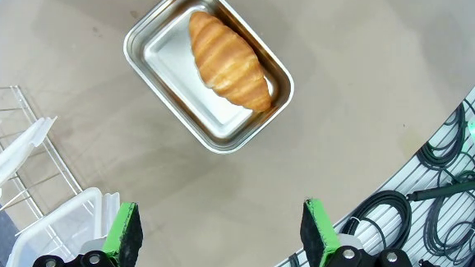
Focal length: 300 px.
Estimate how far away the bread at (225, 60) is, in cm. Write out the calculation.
Actual size: about 13.0 cm
Edges: (203, 11), (247, 107)
Apparent size = sqrt((247 - 203)^2 + (107 - 11)^2) = 106 px
Distance from the camera = focal length * actual size / apparent size = 300 * 13.0 / 106 = 36.8 cm
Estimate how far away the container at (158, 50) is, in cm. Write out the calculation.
Actual size: about 13.1 cm
Edges: (166, 105), (250, 29)
Apparent size = sqrt((250 - 166)^2 + (105 - 29)^2) = 113 px
Distance from the camera = focal length * actual size / apparent size = 300 * 13.1 / 113 = 34.8 cm
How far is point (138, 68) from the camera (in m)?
0.336
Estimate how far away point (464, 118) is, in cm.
50.7
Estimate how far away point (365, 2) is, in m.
0.368
